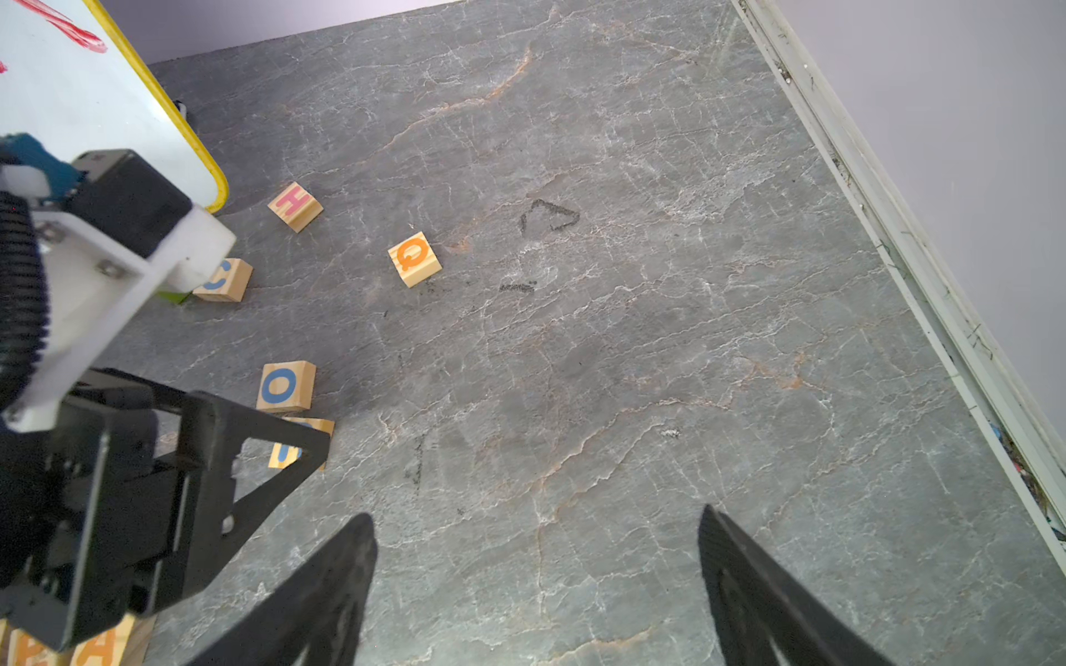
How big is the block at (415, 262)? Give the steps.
Physical size ≈ 3.3 cm
Endpoints: (404, 241), (425, 279)
Apparent size = √((425 − 404)² + (279 − 241)²) = 43 px
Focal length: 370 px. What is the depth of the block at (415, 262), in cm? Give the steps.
Depth = focal length × physical size ÷ apparent size = 370 × 3.3 ÷ 43 = 28.4 cm
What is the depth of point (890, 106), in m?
0.33
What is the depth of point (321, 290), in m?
0.30
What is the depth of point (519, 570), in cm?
22.1
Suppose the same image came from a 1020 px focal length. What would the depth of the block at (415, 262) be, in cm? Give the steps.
Depth = focal length × physical size ÷ apparent size = 1020 × 3.3 ÷ 43 = 78.3 cm
